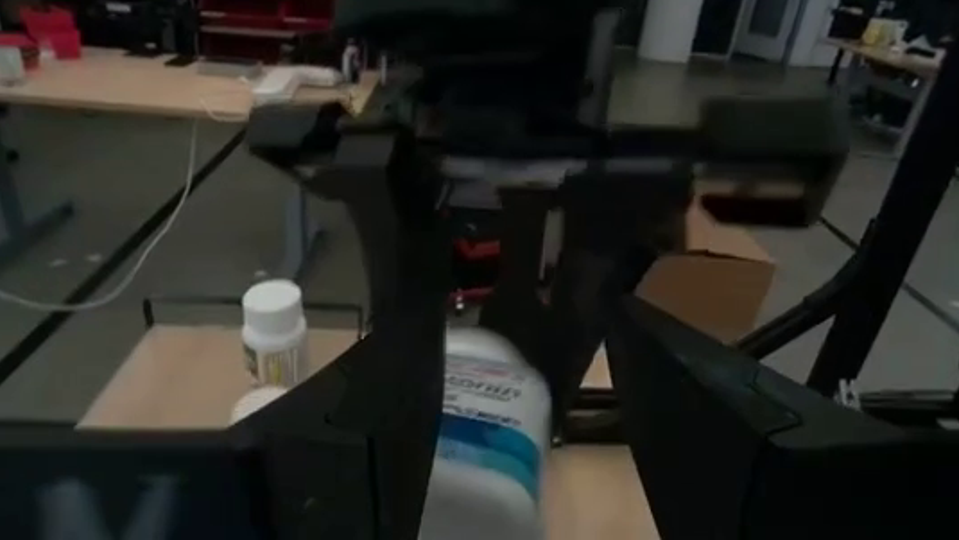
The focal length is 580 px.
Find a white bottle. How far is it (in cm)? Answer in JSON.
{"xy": [273, 332], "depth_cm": 44.8}
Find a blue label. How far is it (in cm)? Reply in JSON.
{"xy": [484, 444], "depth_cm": 14.4}
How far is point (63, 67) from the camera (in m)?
2.19
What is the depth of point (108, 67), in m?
2.25
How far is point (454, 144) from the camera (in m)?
0.18
